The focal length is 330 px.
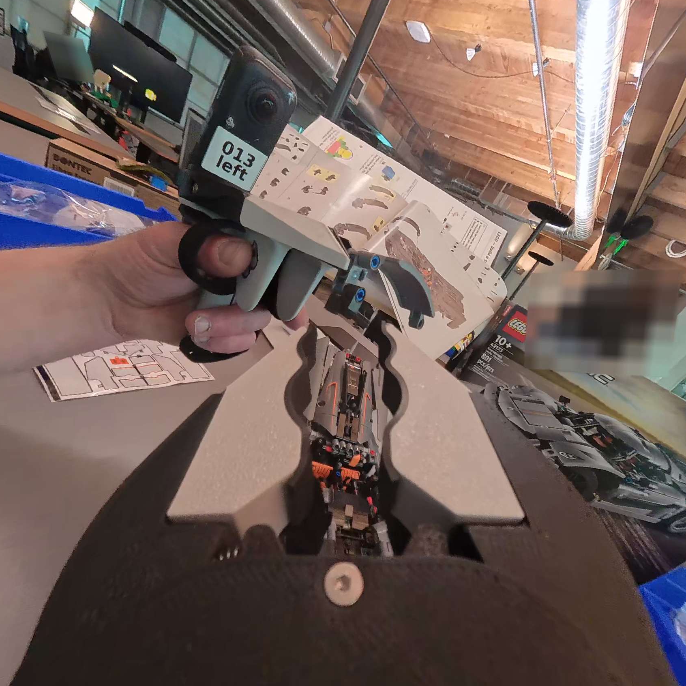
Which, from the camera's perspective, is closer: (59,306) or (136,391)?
(59,306)

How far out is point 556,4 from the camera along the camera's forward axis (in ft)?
9.687

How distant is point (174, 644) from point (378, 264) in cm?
13.8

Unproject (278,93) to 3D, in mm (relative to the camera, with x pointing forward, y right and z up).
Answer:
(227, -42, 164)

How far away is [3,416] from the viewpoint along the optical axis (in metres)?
0.252

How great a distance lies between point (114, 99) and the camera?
4.867 metres

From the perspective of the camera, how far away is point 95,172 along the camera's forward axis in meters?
0.801

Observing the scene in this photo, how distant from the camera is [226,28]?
4981 millimetres

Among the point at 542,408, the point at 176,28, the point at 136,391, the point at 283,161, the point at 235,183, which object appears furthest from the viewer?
the point at 176,28

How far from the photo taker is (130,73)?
15.787 feet

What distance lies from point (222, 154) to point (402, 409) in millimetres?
235

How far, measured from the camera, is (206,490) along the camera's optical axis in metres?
0.066

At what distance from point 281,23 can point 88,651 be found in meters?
5.943

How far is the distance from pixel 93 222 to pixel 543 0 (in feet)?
14.486

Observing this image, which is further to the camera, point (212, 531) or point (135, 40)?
point (135, 40)

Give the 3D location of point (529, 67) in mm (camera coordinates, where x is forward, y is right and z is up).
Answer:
(3923, 2173, 3172)

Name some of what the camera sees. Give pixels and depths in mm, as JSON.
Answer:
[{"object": "sticker sheet", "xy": [122, 369], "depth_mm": 353}, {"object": "open instruction booklet", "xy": [379, 204], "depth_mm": 583}]

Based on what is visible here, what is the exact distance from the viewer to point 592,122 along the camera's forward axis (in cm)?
284.0
